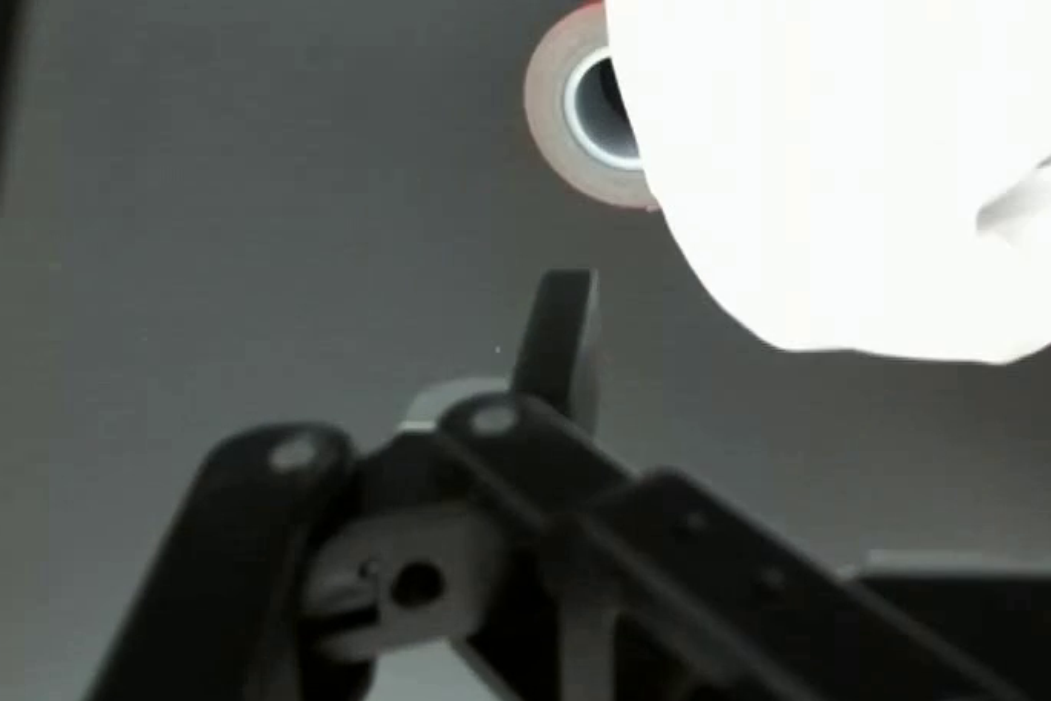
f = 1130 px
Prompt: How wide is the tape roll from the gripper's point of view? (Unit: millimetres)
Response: 24

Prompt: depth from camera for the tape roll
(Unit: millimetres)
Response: 278

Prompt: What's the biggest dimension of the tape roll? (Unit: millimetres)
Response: 46

